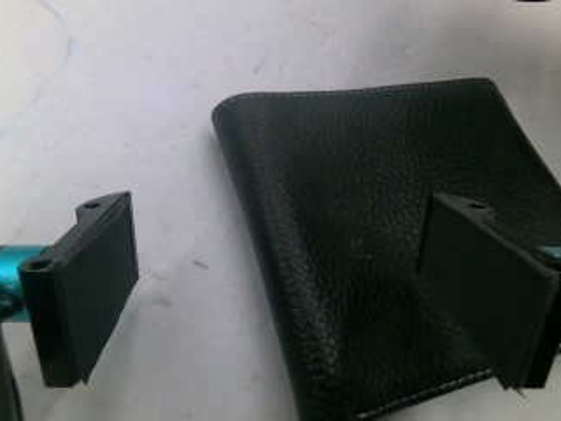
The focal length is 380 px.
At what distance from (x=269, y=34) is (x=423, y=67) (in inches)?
2.79

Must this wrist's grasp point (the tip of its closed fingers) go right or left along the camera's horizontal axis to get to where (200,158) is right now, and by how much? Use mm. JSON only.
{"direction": "left", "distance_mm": 25}

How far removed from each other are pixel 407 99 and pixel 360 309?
7.8 cm

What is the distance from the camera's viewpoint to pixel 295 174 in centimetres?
11.1

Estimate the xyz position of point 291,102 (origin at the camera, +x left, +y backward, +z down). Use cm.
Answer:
(-0.3, -12.2, -3.4)

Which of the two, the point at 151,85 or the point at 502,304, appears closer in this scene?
the point at 502,304

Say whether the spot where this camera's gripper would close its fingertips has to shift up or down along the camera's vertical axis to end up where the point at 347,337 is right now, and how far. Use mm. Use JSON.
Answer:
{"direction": "down", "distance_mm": 24}

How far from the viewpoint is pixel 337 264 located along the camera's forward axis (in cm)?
10.2

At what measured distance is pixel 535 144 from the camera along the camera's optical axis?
0.553ft

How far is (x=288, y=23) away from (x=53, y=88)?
10.2 cm

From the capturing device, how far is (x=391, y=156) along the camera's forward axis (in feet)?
0.405

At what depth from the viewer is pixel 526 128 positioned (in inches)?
6.77

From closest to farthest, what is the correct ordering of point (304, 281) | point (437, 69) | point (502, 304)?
point (502, 304)
point (304, 281)
point (437, 69)

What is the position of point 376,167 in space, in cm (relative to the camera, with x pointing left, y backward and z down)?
(-2.9, -12.0, -1.3)

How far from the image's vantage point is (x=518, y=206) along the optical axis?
11.3 centimetres

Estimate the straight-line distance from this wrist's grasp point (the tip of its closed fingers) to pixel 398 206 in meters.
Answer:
0.037

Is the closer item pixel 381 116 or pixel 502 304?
pixel 502 304

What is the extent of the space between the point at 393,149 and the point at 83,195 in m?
0.098

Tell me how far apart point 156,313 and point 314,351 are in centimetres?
4.3

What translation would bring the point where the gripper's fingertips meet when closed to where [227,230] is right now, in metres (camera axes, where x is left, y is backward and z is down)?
(0.015, -0.003, -0.001)

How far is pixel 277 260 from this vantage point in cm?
10.1

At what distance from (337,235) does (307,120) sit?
39 millimetres

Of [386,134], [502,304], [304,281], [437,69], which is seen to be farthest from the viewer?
[437,69]

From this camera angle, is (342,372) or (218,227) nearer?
(342,372)

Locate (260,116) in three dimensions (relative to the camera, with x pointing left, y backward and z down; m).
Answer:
(0.006, -0.117, -0.029)

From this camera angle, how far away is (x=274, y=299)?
0.327ft

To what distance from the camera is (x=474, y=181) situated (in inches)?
4.98
